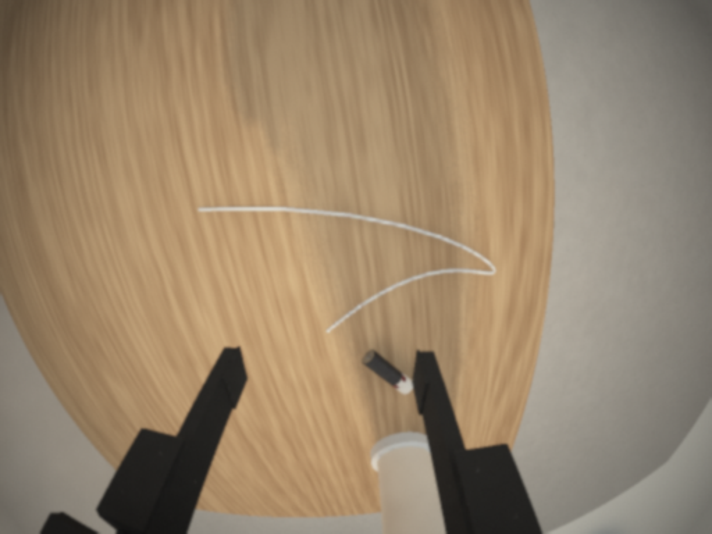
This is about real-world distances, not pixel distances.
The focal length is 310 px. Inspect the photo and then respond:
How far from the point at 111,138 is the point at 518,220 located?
1.342 feet

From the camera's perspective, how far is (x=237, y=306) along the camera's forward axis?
292 millimetres

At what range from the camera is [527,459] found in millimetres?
1525

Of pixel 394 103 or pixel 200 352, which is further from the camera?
pixel 200 352

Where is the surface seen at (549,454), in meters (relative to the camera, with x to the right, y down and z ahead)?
(1.308, 1.261, 1.539)

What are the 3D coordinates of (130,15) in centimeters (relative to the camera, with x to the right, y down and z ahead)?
(-22.3, -24.8, 17.5)

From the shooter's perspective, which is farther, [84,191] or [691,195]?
[691,195]

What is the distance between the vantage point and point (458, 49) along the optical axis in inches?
8.34

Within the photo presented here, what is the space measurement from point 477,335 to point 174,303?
1.077ft

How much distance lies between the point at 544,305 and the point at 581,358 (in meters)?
1.349

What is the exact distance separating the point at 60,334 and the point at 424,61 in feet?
1.864

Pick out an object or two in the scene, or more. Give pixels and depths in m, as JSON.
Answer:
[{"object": "battery", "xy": [387, 371], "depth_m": 0.306}]

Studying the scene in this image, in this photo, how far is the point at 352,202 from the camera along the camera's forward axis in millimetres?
260

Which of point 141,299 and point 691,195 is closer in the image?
point 141,299

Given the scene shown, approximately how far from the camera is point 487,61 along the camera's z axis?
215mm

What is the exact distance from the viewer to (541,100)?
228 mm

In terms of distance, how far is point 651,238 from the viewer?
3.270ft

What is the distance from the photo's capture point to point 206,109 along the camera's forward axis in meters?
0.222
